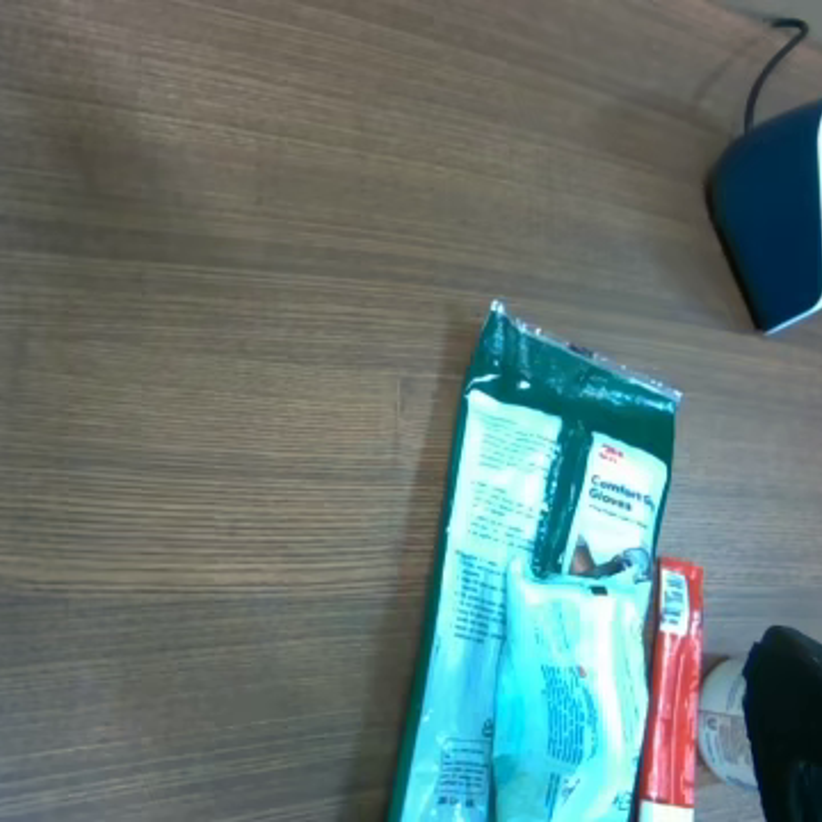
**Find the depth of the teal foil pouch near x=567, y=421.**
0.372 m

**sideways move needed to align with the teal foil pouch near x=567, y=421?**
Right: 0.102 m

